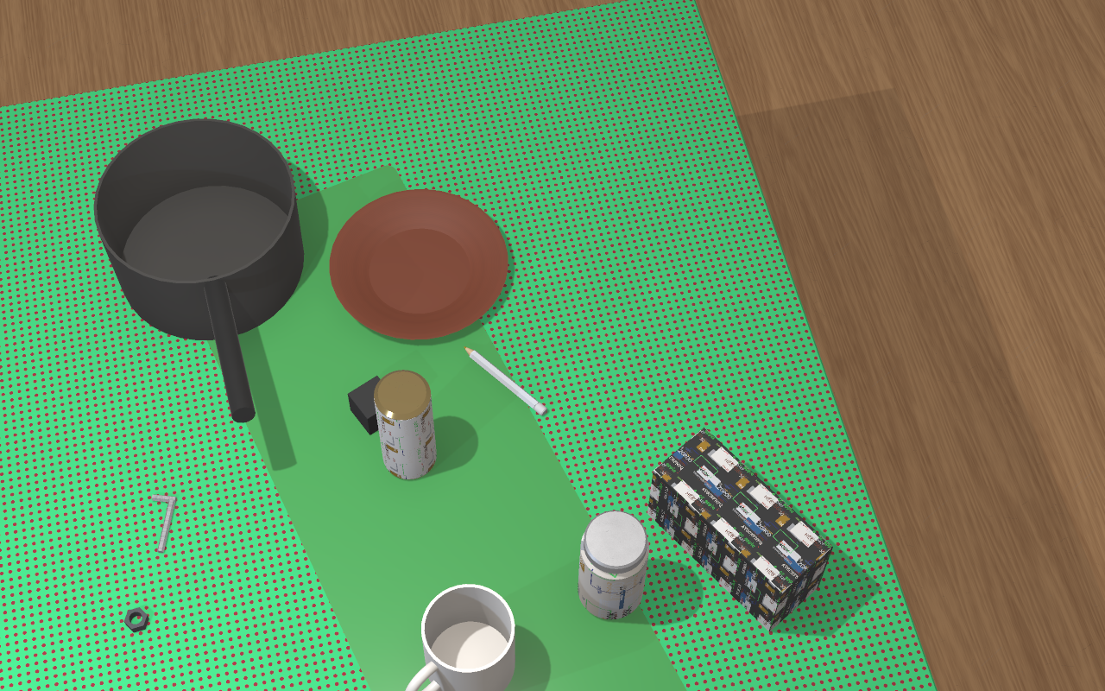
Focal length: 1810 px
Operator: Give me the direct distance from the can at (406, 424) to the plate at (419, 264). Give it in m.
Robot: 0.28 m
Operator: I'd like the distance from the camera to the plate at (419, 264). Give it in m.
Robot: 1.90 m
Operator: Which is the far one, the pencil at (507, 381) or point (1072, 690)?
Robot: point (1072, 690)
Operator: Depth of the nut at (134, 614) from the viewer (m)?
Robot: 1.70 m
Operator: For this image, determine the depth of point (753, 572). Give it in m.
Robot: 1.64 m
